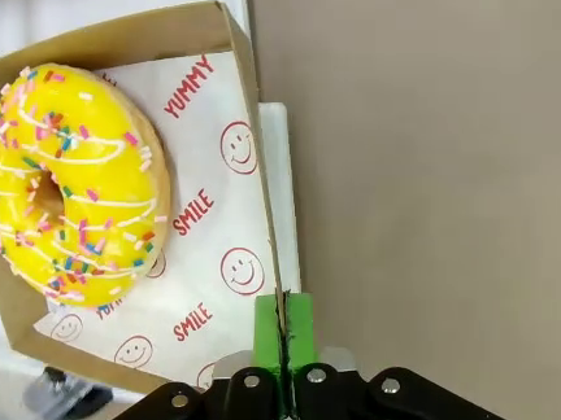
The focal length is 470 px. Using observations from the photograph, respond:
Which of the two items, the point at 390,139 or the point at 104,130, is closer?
the point at 104,130

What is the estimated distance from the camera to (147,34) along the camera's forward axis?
0.15 m

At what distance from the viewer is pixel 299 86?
23.6 centimetres

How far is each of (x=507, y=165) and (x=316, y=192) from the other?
0.10 meters

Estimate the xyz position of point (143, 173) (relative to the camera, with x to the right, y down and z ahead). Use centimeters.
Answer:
(-4.9, -1.3, 16.2)

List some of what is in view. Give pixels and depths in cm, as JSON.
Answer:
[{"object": "cardboard tray", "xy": [213, 39], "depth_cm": 15.1}]

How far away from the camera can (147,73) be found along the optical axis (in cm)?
17.0

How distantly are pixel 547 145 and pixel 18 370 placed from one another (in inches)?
15.15

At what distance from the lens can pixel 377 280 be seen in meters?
0.26

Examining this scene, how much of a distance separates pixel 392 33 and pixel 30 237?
195 millimetres

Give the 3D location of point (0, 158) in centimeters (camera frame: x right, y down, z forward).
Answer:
(-11.7, -2.0, 17.2)

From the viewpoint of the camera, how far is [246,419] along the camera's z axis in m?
0.09

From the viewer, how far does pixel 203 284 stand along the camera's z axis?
187 millimetres

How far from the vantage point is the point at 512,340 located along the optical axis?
0.25 meters

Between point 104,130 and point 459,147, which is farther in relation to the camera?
point 459,147

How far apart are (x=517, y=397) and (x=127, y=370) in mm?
235

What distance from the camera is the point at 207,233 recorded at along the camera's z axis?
0.591 feet

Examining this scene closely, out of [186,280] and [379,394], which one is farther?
[186,280]
